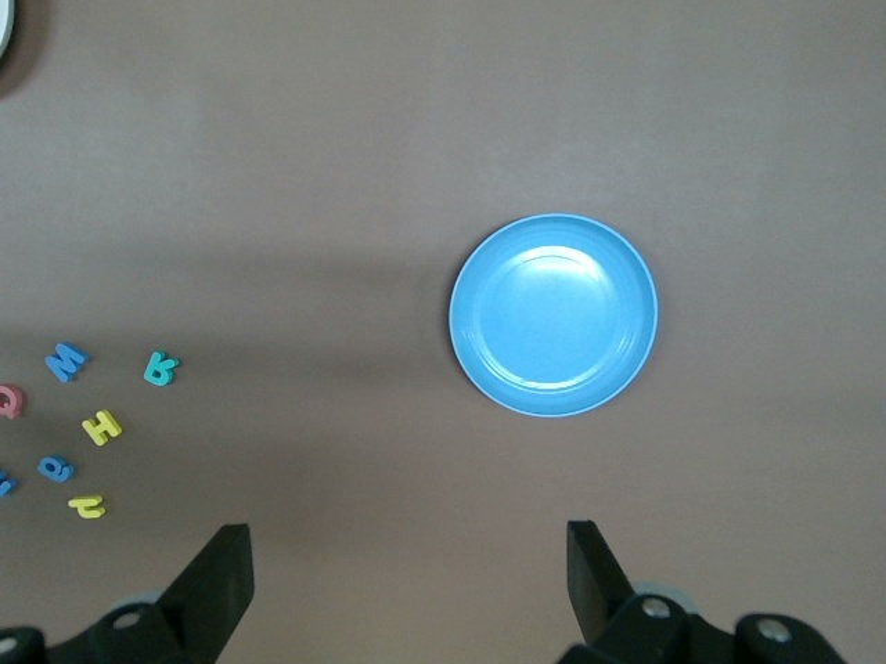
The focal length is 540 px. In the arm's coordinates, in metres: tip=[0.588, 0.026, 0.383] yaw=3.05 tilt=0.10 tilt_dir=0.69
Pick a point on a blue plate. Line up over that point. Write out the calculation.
Blue plate: at (555, 305)
Going straight down, the gripper lands at: (457, 326)
Gap right in the image ≈ 0.096 m
Gap up in the image ≈ 0.019 m
Image right, in the arm's axes = (cos(yaw), sin(yaw)) = (cos(3.05), sin(3.05)) = (-0.996, 0.091)
Image up, in the arm's axes = (-sin(yaw), cos(yaw)) = (-0.091, -0.996)
Move = gap right × image right + gap up × image up = 0.096 × (-0.996, 0.091) + 0.019 × (-0.091, -0.996) = (-0.097, -0.010) m
Goal = tip + move = (0.588, 0.026) + (-0.097, -0.010) = (0.491, 0.016) m
Distance to move = √((-0.097)² + (-0.010)²) = 0.098 m
Already lined up (within 0.02 m)? 0.098 ≥ 0.02, so no
